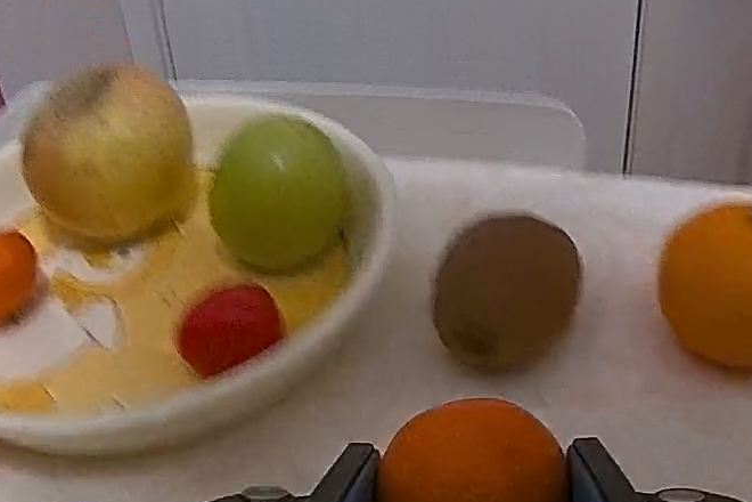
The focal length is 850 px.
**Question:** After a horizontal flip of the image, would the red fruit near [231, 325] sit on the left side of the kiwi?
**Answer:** no

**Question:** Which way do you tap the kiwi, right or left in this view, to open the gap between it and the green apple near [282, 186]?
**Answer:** right

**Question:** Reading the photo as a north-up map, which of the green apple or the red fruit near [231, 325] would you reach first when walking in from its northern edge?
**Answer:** the green apple

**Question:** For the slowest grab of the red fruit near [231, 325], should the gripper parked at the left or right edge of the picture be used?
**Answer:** right

